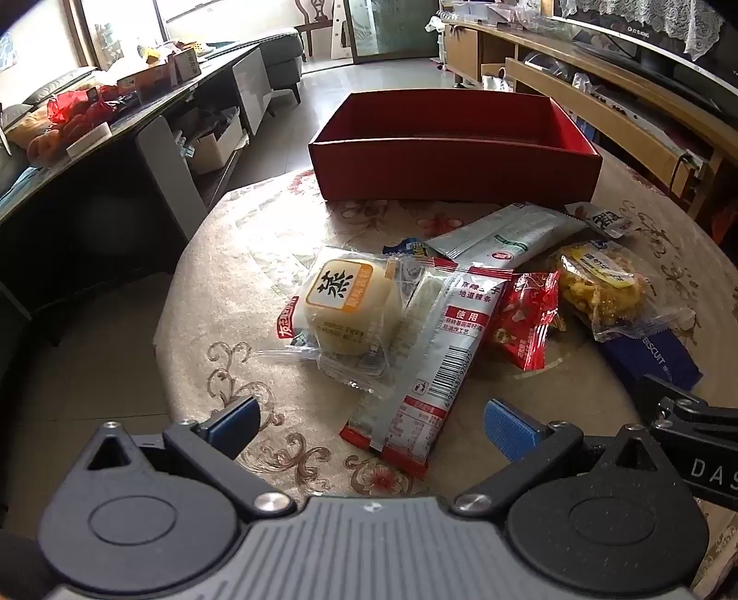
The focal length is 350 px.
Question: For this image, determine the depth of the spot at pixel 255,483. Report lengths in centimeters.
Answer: 6.7 cm

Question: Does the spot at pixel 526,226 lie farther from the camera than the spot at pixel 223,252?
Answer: no

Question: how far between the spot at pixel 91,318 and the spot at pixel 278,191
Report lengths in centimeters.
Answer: 69.6 cm

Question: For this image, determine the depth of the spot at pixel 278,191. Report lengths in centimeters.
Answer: 36.1 cm

